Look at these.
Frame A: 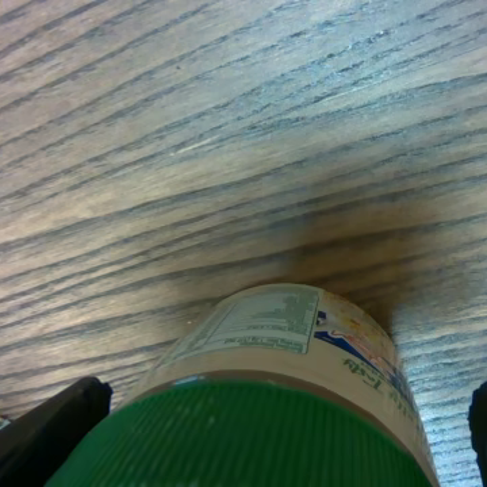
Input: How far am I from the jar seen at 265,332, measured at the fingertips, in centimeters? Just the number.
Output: 2.0
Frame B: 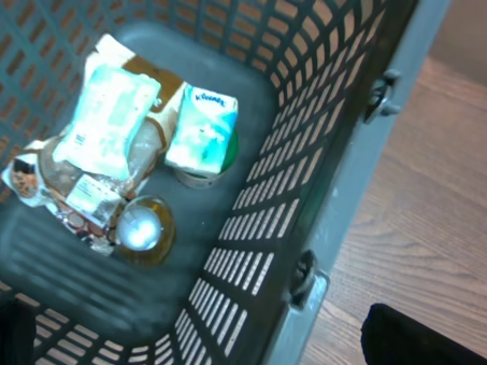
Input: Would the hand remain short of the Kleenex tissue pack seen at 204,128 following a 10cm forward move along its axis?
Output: Yes.
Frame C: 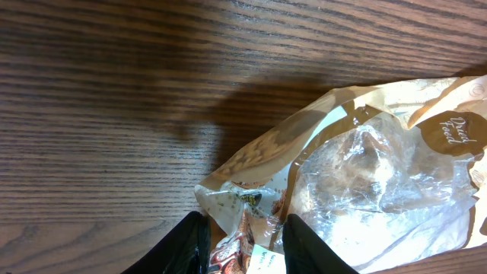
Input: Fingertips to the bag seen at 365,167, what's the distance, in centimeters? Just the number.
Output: 6.1
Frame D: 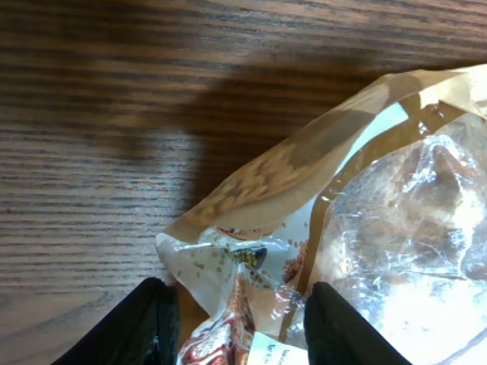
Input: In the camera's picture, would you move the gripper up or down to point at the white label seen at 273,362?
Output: down
